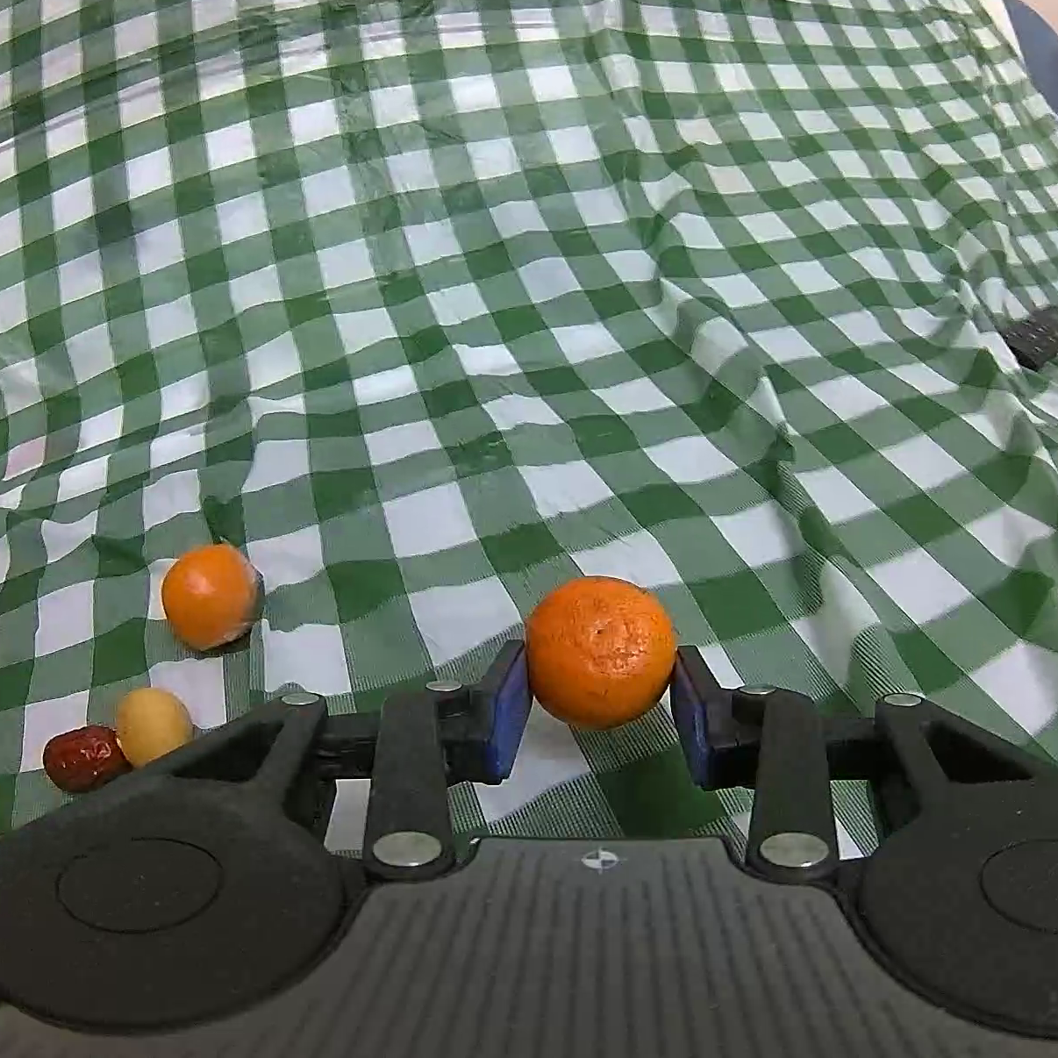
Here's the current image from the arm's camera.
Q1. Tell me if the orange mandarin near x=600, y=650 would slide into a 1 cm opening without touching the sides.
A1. no

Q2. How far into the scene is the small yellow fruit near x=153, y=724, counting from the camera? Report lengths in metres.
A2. 0.152 m

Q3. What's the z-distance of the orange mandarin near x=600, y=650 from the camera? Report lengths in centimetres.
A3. 12.9 cm

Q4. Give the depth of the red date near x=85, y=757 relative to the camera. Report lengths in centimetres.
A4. 13.9 cm

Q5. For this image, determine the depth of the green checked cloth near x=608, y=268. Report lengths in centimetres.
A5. 40.5 cm

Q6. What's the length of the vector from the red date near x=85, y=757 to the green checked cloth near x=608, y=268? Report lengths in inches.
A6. 15.1 in

